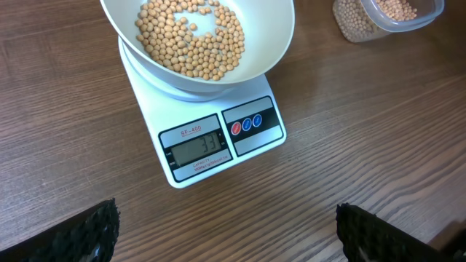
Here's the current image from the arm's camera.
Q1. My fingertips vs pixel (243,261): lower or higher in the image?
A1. Higher.

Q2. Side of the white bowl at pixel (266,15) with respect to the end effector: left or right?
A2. Right.

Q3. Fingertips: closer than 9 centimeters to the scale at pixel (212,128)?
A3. No.

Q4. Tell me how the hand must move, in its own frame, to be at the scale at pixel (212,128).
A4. 2.3 centimeters to the left, 4.0 centimeters down, 16.6 centimeters forward.

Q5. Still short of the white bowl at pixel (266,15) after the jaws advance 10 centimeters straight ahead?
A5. Yes.

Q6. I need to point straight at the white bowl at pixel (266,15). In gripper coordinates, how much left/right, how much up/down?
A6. 3.5 centimeters to the right, 7.3 centimeters up.

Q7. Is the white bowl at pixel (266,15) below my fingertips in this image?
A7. No.

